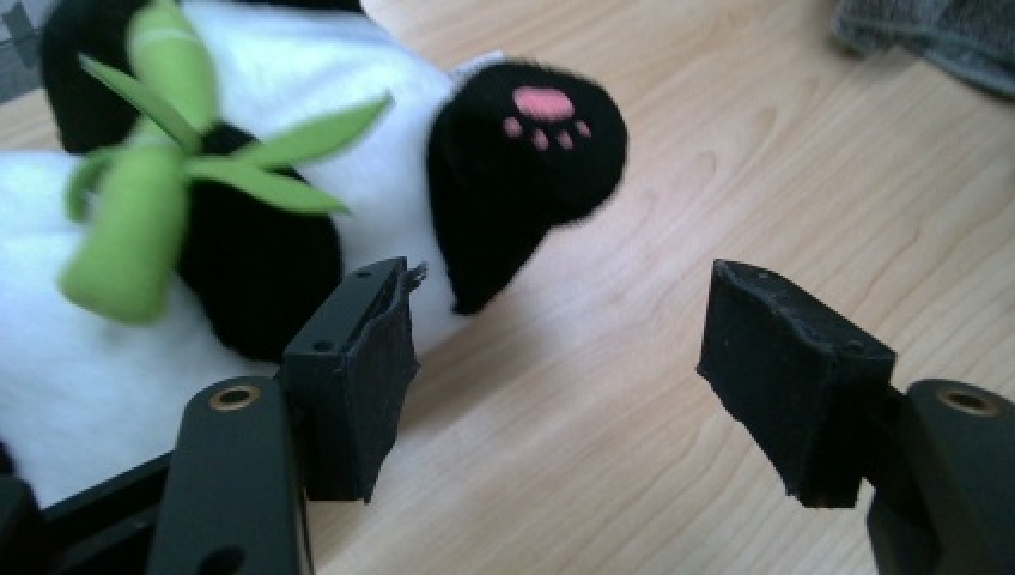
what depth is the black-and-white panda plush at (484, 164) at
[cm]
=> 13.8
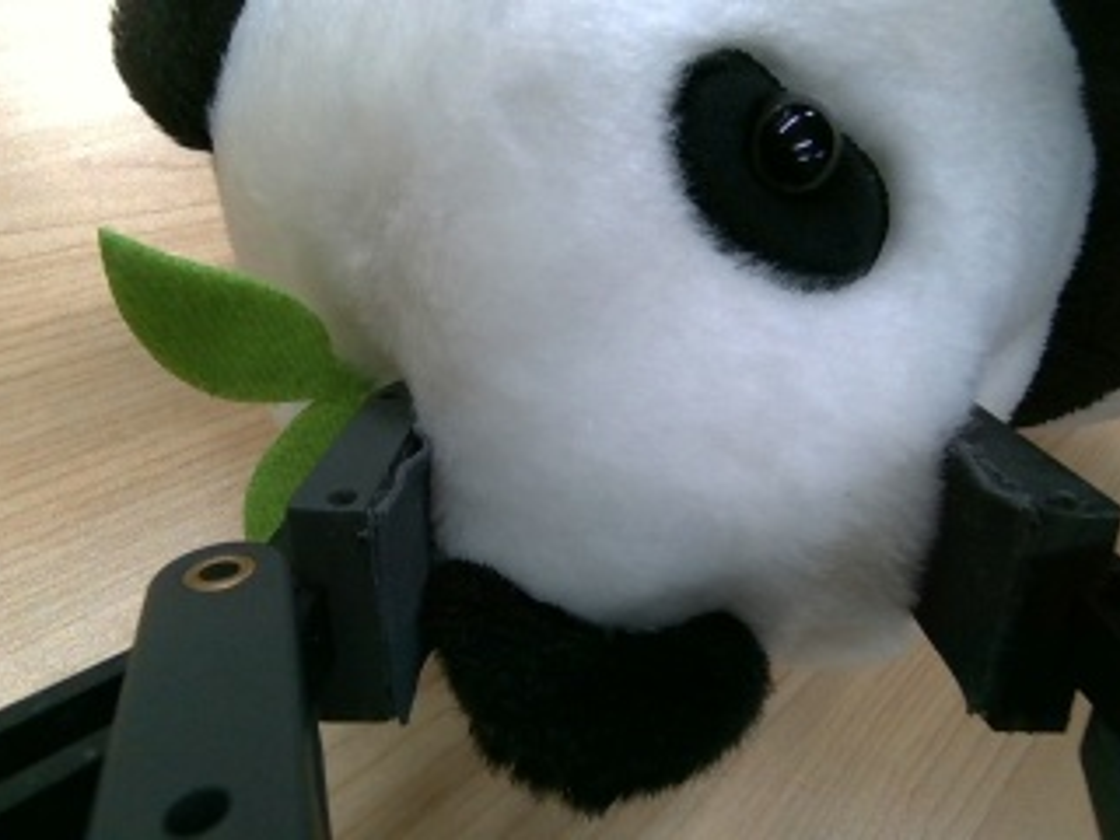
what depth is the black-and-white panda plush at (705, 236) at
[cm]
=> 8.2
